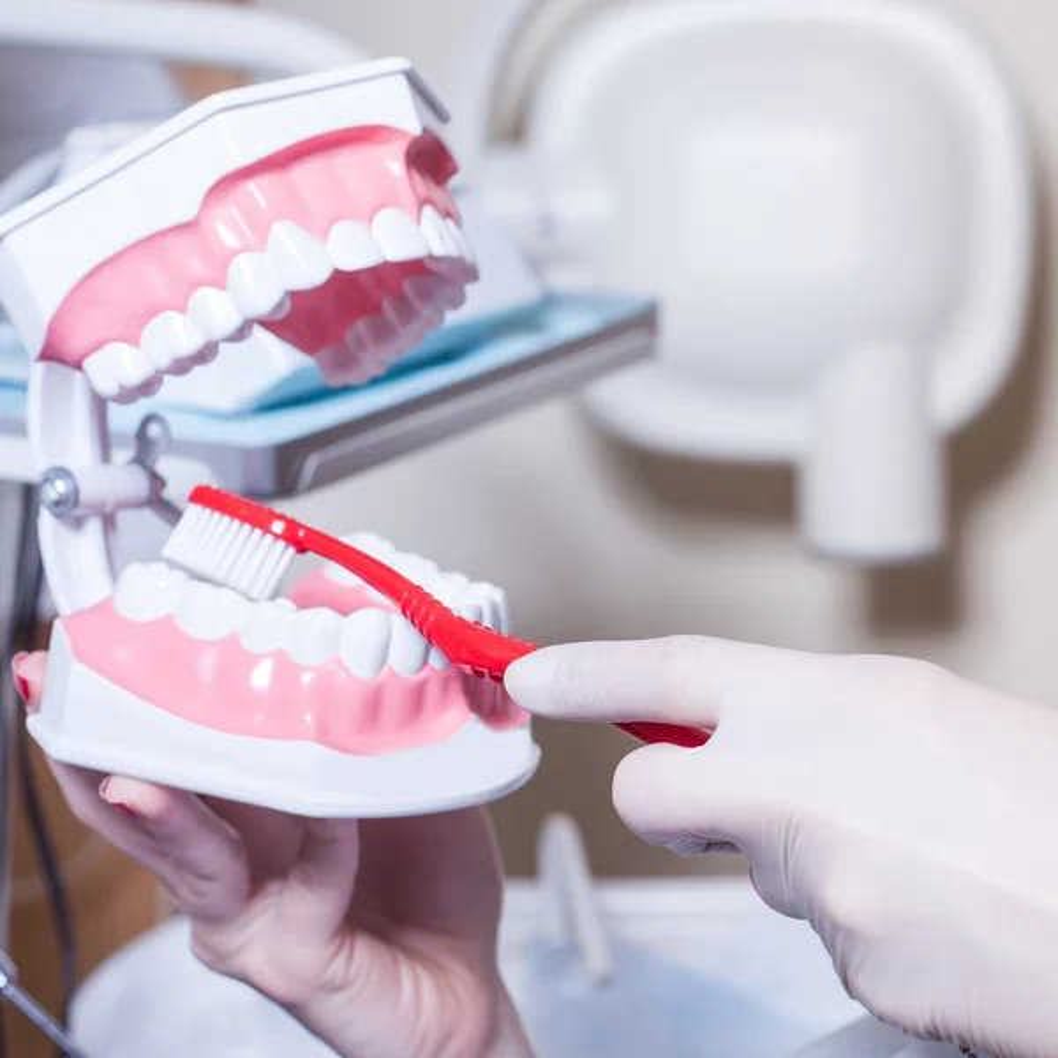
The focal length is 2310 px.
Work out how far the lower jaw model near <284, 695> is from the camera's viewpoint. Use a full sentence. The lower jaw model near <284, 695> has a depth from the camera of 54.8 centimeters.
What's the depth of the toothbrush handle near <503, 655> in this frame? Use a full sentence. The toothbrush handle near <503, 655> is at a depth of 53.6 centimeters.
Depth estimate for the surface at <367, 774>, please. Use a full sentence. In this image, the depth of the surface at <367, 774> is roughly 54.1 centimeters.
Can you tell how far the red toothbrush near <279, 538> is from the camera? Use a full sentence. The picture puts the red toothbrush near <279, 538> at a depth of 56.2 centimeters.
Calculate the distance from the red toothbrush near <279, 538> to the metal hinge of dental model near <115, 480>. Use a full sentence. Taking depth into account, the red toothbrush near <279, 538> and the metal hinge of dental model near <115, 480> are 4.8 centimeters apart.
